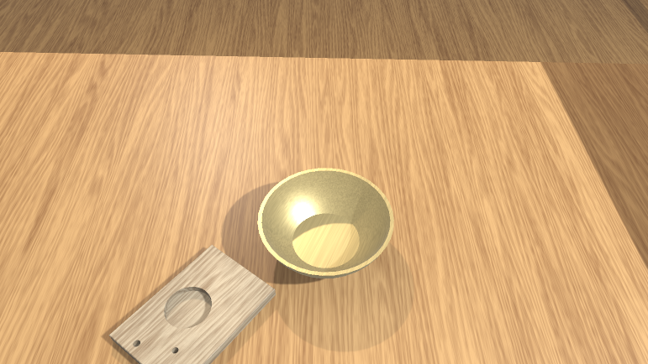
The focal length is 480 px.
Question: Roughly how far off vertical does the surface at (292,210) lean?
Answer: Approximately 43°.

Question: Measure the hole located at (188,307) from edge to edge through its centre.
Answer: Approximately 3.4cm.

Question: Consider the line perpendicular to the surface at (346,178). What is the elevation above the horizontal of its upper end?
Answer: Approximately 21°.

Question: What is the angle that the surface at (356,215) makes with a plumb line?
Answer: Approximately 49°.

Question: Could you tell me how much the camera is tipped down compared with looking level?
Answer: Approximately 48°.

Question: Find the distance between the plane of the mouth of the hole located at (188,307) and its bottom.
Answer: Approximately 0.6cm.

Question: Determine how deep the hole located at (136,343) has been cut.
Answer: Approximately 0.6cm.

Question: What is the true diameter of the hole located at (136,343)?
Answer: Approximately 0.5cm.

